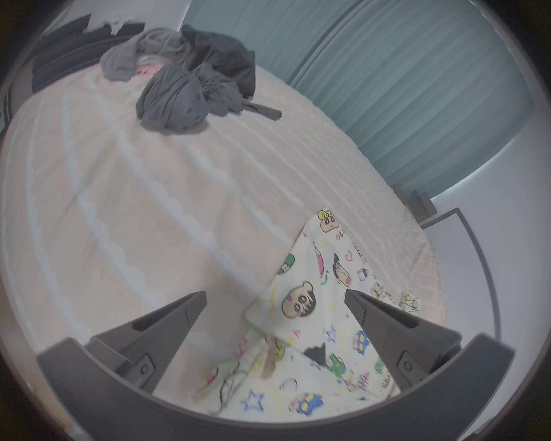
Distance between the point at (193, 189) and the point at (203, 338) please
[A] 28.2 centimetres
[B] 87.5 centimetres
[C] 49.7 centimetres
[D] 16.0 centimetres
D
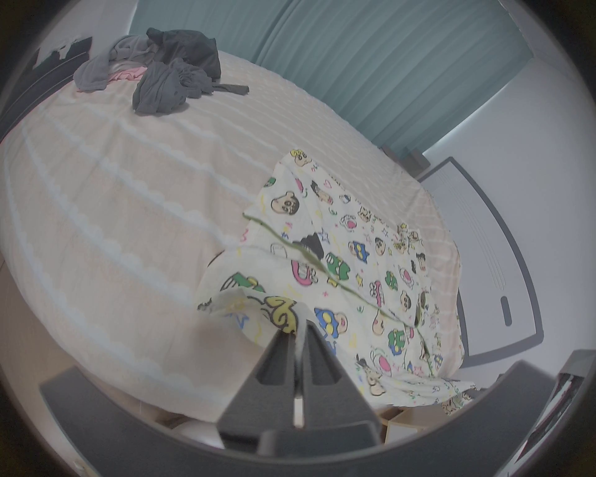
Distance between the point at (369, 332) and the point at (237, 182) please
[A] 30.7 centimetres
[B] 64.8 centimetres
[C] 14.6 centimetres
A
